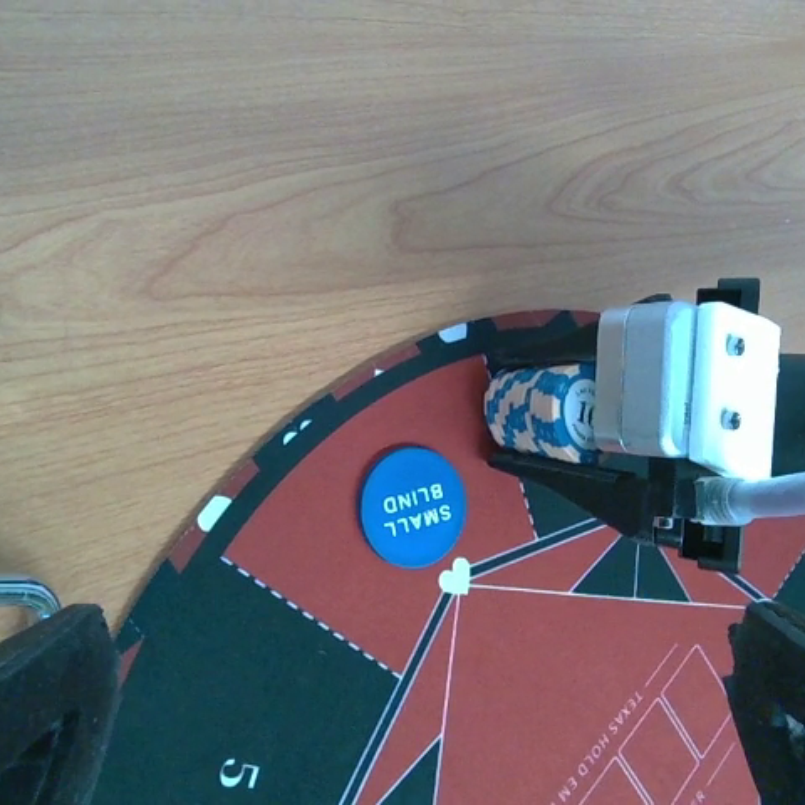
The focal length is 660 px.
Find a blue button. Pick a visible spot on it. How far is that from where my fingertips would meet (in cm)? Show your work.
Where the fingertips would meet: pixel (419, 644), depth: about 9.5 cm
Blue button: pixel (413, 507), depth: about 26.9 cm
Forward = object depth - fingertip depth = 26.9 - 9.5 = 17.4 cm
Right of the fingertips: about 0.0 cm
Down from the fingertips: about 0.7 cm
Total distance = sqrt(forward^2 + right^2 + down^2) = sqrt(17.4^2 + 0.0^2 + 0.7^2) = 17.4 cm
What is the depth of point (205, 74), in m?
0.255
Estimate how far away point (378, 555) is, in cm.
26.3
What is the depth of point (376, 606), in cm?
26.0
